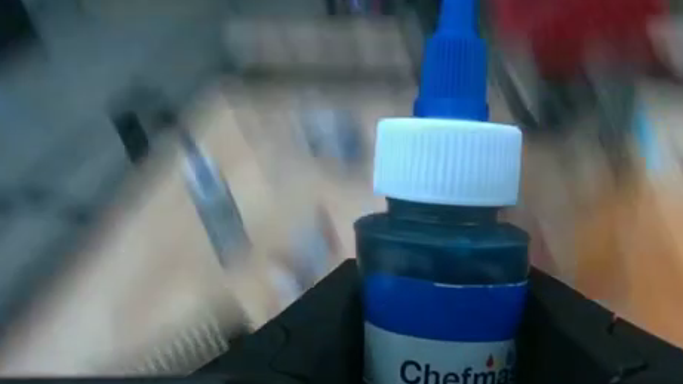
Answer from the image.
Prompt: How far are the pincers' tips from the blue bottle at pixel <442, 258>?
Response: The distance separating the blue bottle at pixel <442, 258> from the fingertips is 3.6 cm.

